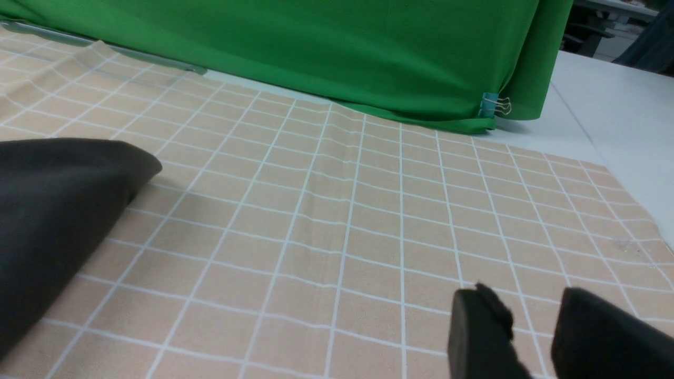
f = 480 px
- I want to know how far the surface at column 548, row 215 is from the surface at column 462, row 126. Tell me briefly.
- The surface at column 548, row 215 and the surface at column 462, row 126 are 18.4 cm apart.
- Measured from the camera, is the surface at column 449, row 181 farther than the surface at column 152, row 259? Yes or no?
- yes
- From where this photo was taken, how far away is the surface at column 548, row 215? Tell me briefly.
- The distance between the lens and the surface at column 548, row 215 is 50.0 cm.
